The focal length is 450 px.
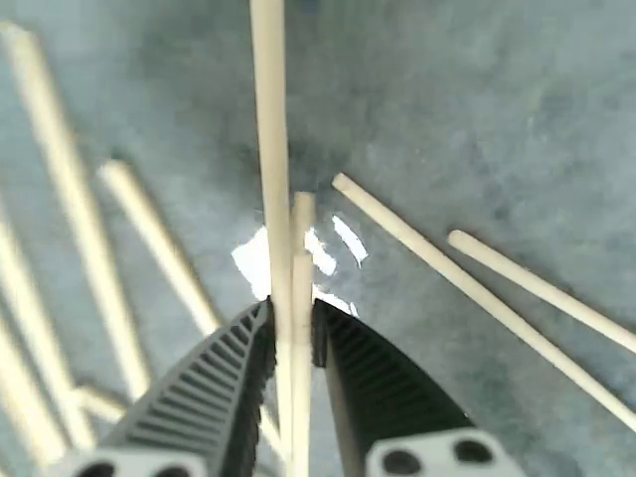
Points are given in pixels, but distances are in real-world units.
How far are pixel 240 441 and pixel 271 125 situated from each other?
8.2 centimetres

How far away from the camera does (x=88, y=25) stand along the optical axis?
116 millimetres

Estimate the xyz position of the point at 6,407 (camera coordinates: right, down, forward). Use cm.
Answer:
(-12.6, 6.9, 18.2)

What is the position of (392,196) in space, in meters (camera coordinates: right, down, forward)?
(0.024, -0.014, 0.145)

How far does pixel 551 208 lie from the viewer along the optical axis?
0.491ft

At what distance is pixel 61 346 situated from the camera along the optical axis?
169 mm

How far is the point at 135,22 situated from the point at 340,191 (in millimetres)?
73

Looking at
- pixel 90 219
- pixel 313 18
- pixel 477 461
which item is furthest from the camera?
pixel 90 219

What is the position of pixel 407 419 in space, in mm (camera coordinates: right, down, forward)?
(17, 34, 84)

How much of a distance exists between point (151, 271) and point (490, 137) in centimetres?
11.9

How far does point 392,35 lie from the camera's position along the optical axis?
121mm

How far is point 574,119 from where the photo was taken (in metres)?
0.135

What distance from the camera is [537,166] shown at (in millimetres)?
142

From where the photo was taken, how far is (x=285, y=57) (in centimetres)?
12.3

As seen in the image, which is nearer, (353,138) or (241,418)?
(241,418)

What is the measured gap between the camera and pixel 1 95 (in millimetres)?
124

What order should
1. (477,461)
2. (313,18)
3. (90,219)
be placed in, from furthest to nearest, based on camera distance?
(90,219) → (313,18) → (477,461)

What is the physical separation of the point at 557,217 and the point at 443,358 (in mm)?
68

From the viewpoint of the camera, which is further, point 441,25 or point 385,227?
point 385,227

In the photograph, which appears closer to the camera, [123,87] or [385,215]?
[123,87]

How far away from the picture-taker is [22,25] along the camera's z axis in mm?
115

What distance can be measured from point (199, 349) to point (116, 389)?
0.321ft

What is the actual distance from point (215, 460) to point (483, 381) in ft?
0.462
